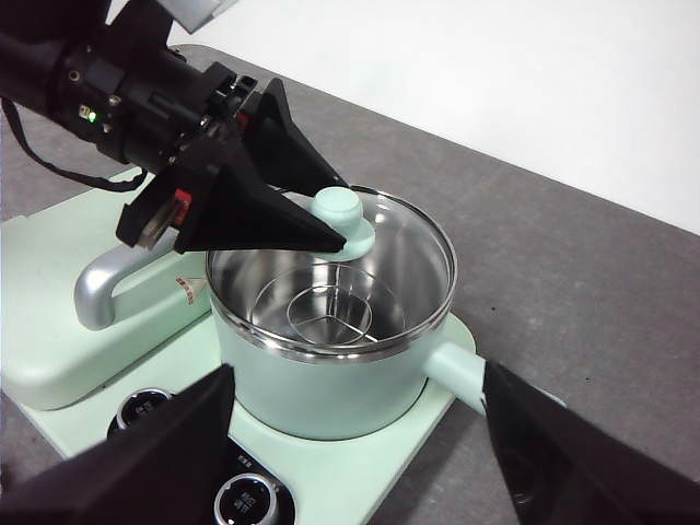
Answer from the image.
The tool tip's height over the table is 0.244 m.
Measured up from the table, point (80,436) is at 0.055 m.
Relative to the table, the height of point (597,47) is 0.174 m.
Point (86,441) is 0.055 m above the table.
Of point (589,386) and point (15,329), point (589,386) is lower.
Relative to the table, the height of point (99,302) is 0.109 m.
